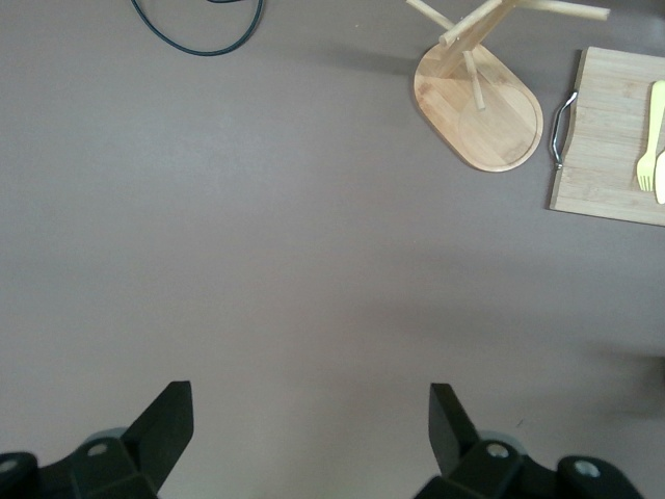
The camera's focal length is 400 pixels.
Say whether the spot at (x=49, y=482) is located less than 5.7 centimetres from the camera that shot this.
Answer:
Nope.
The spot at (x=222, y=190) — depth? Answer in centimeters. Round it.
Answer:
~62 centimetres.
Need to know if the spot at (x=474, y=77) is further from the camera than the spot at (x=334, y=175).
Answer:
Nope.
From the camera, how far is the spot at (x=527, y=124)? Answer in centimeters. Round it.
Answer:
~60 centimetres.
